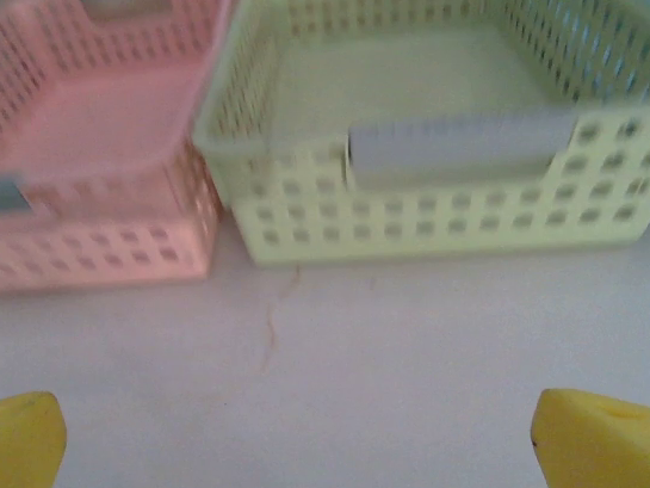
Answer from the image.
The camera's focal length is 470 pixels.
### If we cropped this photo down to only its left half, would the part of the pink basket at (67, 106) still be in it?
Yes

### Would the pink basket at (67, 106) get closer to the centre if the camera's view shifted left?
Yes

